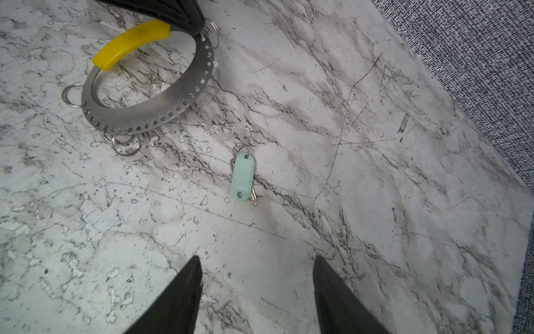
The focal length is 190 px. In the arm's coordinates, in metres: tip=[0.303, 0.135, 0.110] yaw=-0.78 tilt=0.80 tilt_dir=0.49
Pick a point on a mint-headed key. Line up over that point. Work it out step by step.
Mint-headed key: at (243, 176)
Going straight down, the gripper lands at: (228, 244)
Gap right in the picture: about 0.012 m
Gap up in the picture: about 0.063 m
Picture right, in the arm's axes = (cos(yaw), sin(yaw)) = (cos(-0.78), sin(-0.78)) = (0.711, -0.703)
Picture up, in the arm's axes = (-sin(yaw), cos(yaw)) = (0.703, 0.711)
Move = gap right * picture right + gap up * picture up = 0.012 * (0.711, -0.703) + 0.063 * (0.703, 0.711) = (0.053, 0.036) m
Goal = tip + move = (0.303, 0.135) + (0.053, 0.036) = (0.356, 0.171) m
Distance to move = sqrt(0.053^2 + 0.036^2) = 0.064 m
Lined up to begin with (within 0.02 m)? 0.064 >= 0.02, so no
